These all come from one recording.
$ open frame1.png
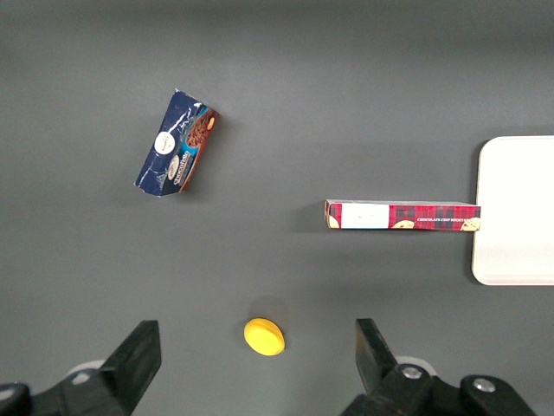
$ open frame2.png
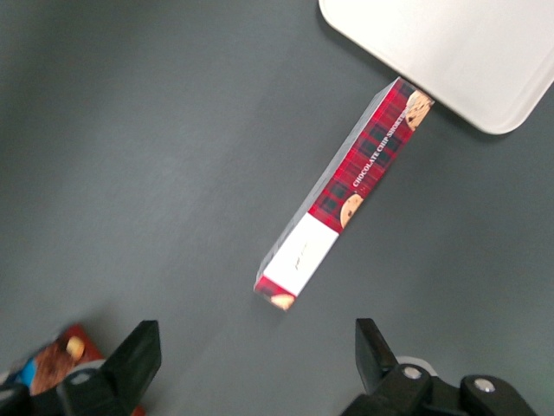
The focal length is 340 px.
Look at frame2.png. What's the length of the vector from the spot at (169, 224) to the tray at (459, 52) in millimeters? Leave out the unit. 389
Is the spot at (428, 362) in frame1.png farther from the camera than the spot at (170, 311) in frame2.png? Yes
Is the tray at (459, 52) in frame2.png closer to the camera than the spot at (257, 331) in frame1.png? Yes
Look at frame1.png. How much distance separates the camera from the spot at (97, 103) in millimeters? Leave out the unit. 583
